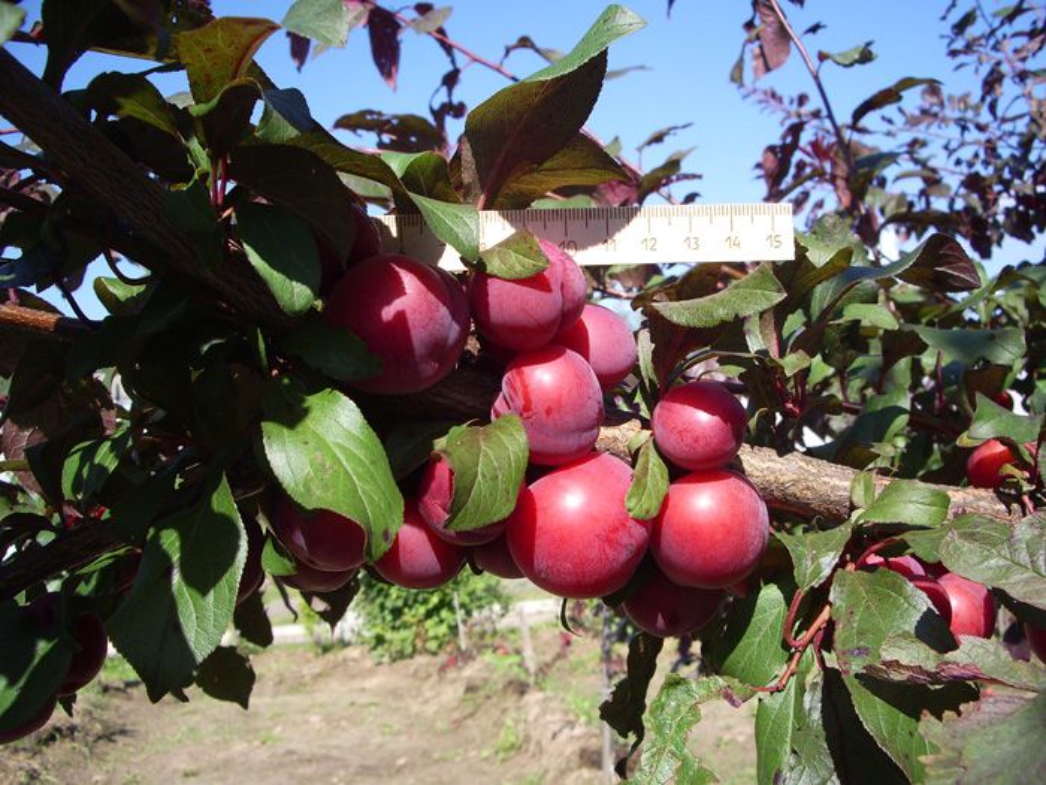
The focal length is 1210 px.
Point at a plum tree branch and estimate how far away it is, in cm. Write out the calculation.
Position in the image: (759, 465)
Edge pixels: (374, 402), (1015, 519)
Span in the image = √((1015 - 374)² + (519 - 402)²) = 652 px
Physical span ≈ 16.8 cm
Depth = focal length · physical span / span in the image = 1210 · 16.8 / 652 = 31.2 cm
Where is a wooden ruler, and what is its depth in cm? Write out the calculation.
Position in the image: (619, 234)
Edge pixels: (383, 236), (792, 234)
Span in the image = √((792 - 383)² + (236 - 234)²) = 409 px
Physical span ≈ 10.6 cm
Depth = focal length · physical span / span in the image = 1210 · 10.6 / 409 = 31.4 cm
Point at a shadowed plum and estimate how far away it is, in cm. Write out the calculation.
Position in the image: (579, 530)
Edge pixels: (552, 592), (608, 455)
Span in the image = √((608 - 552)² + (592 - 455)²) = 148 px
Physical span ≈ 3.4 cm
Depth = focal length · physical span / span in the image = 1210 · 3.4 / 148 = 27.8 cm
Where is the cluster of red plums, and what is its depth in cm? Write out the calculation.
Position in the image: (559, 438)
Edge pixels: (326, 313), (752, 568)
Span in the image = √((752 - 326)² + (568 - 313)²) = 496 px
Physical span ≈ 11.5 cm
Depth = focal length · physical span / span in the image = 1210 · 11.5 / 496 = 28.1 cm
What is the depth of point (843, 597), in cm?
28.7
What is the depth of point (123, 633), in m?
0.25
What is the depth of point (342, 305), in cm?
26.5
